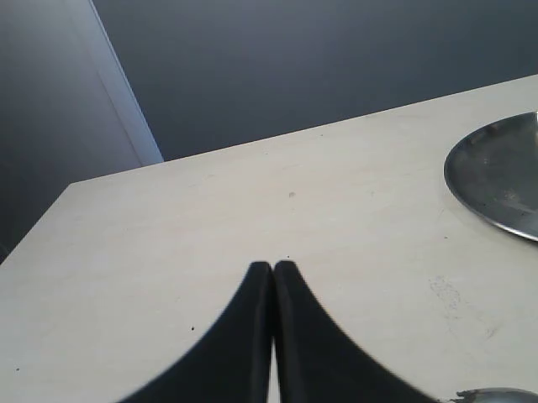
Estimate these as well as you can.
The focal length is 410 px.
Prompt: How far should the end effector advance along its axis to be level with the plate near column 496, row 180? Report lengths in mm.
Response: Around 319 millimetres

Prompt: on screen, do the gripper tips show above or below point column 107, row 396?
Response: Above

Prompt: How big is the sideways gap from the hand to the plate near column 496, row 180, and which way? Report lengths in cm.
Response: 24 centimetres right

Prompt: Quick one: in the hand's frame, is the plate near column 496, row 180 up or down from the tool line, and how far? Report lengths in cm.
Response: 8 centimetres down

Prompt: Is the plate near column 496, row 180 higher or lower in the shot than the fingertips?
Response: Higher

